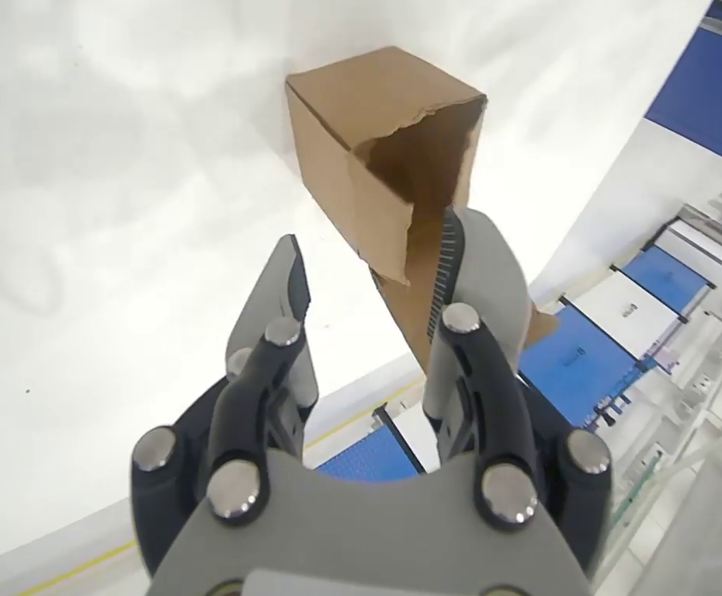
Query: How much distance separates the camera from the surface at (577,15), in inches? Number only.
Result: 10.5
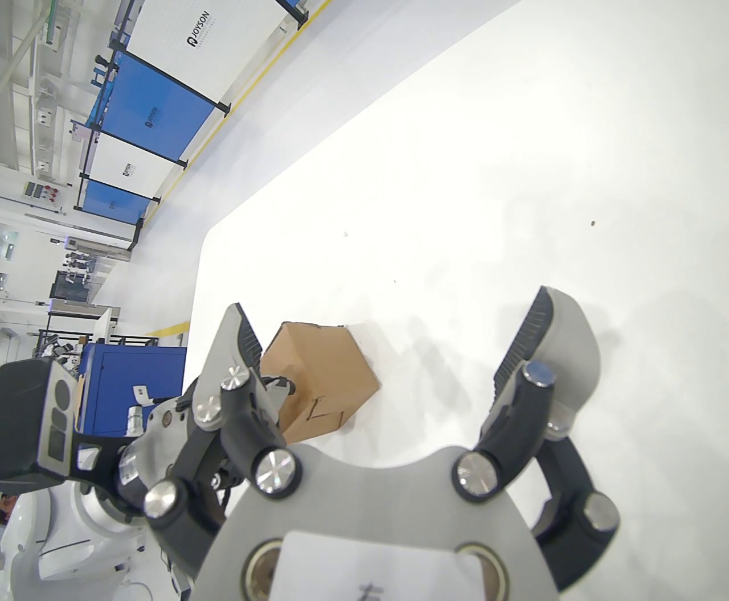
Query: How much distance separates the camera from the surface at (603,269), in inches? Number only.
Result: 7.2
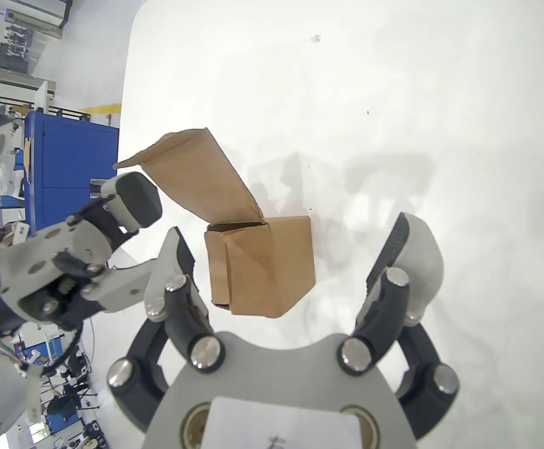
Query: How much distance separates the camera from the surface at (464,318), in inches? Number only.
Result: 6.3
